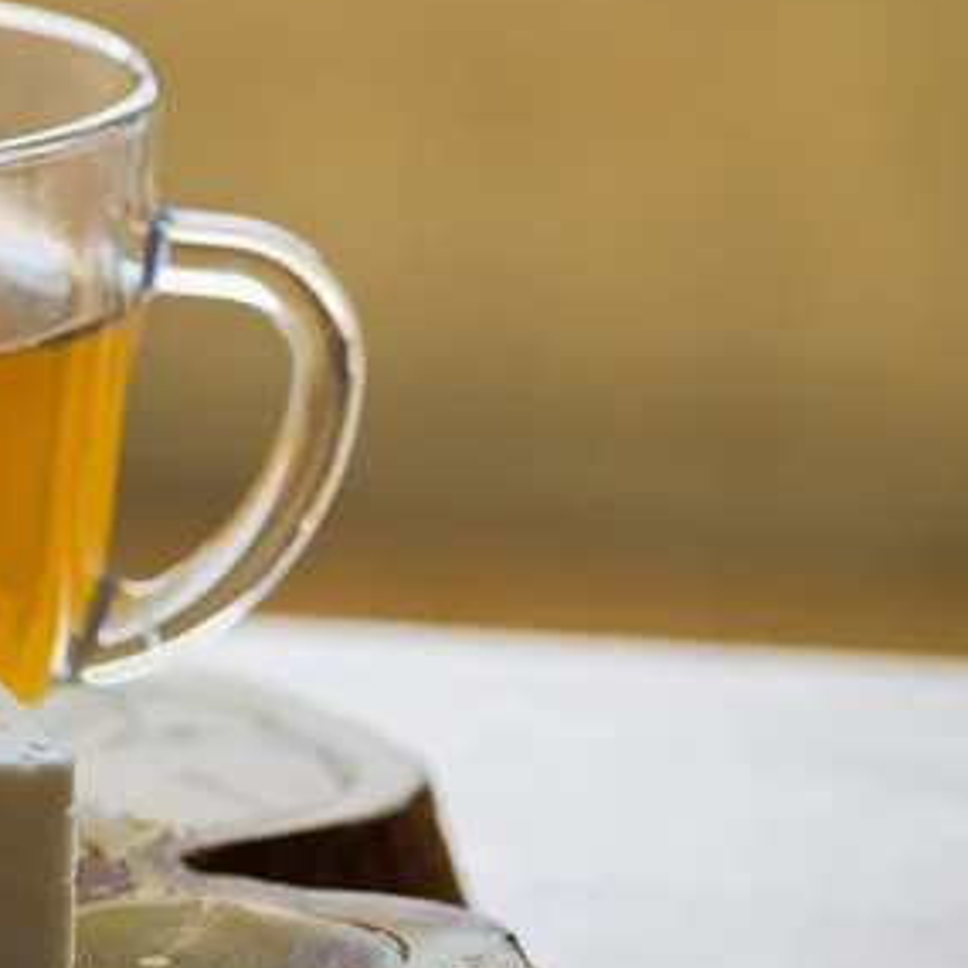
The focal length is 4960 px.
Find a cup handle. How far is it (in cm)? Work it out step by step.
Position in the image: (287, 467)
Edges: (161, 664), (297, 239)
Span in the image = sqrt((297 - 161)^2 + (664 - 239)^2) = 446 px
Real span ≈ 4.8 cm
Depth = focal length * real span / span in the image = 4960 * 4.8 / 446 = 53.4 cm
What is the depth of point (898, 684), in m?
0.616
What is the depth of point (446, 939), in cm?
48.3
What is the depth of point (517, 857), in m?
0.564
